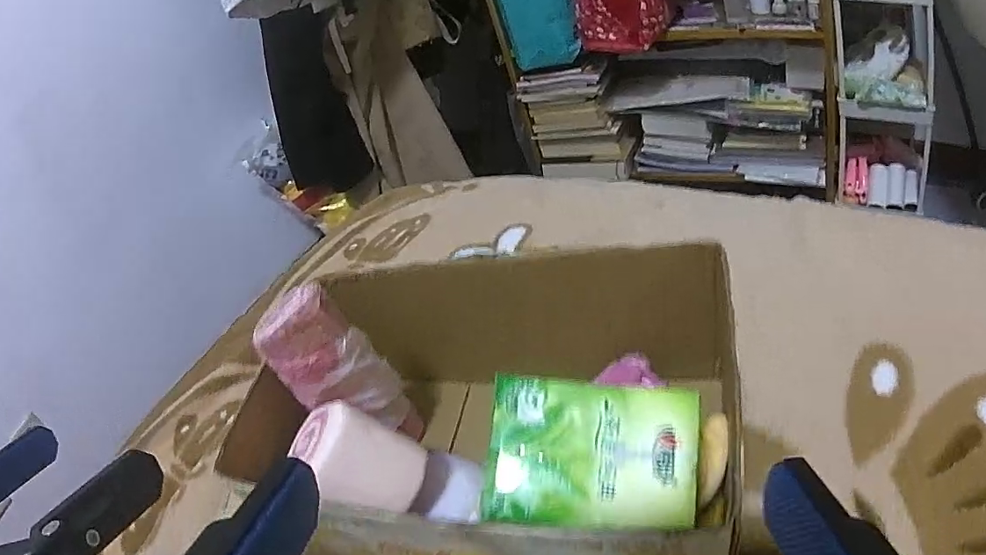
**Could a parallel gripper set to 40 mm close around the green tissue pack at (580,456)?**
No.

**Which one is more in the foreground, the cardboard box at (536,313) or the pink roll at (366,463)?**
The pink roll.

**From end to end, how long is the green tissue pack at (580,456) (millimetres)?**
73 mm.

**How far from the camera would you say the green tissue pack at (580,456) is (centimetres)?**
18.1 cm.

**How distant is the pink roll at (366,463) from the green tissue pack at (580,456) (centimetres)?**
10.3 cm.

